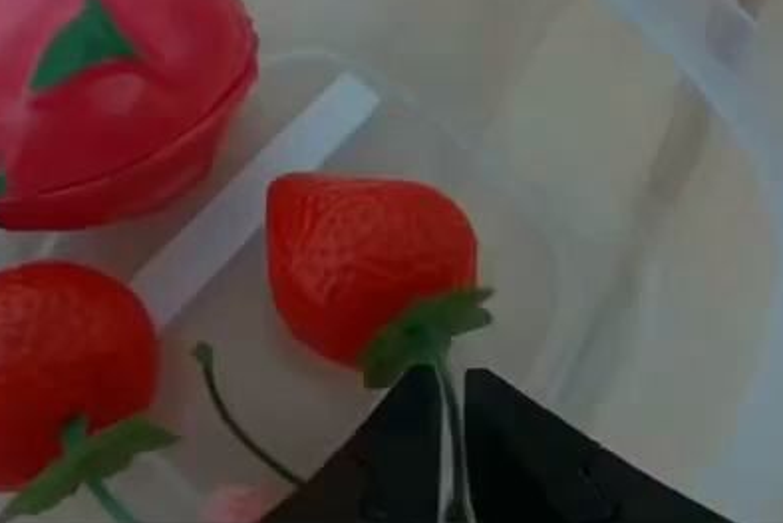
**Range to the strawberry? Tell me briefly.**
The depth of the strawberry is 4.5 inches.

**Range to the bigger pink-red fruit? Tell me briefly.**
The depth of the bigger pink-red fruit is 4.1 inches.

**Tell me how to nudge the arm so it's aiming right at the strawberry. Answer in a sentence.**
The planar move that aligns the end effector with the strawberry is 0.6 inches to the left and 0.8 inches up.

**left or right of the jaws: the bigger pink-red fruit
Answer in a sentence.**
Compared with the jaws, the bigger pink-red fruit is off to the left.

